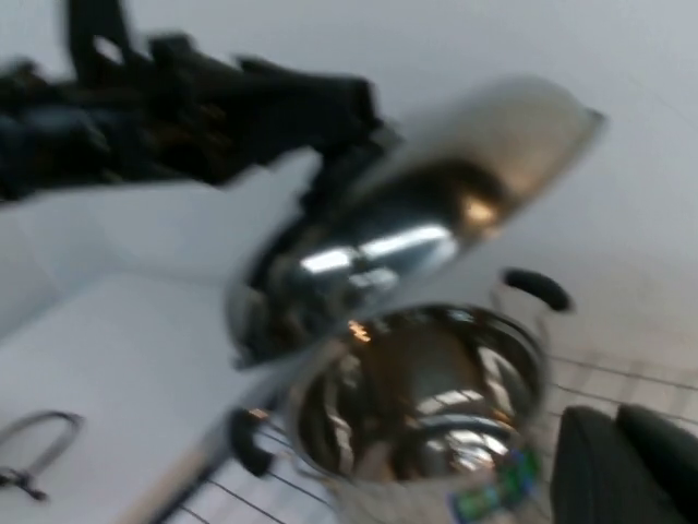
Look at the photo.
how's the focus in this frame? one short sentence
The image is soft overall, with the gripper and the lid noticeably blurred.
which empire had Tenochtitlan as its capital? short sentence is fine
Tenochtitlan was the capital of the Aztec Empire.
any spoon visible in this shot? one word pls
No
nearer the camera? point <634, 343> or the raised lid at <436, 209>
raised lid at <436, 209>
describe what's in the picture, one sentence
A black robotic gripper holds a shiny metal lid above a stainless steel pot with black handles, which sits by a wire rack against a plain pale background.
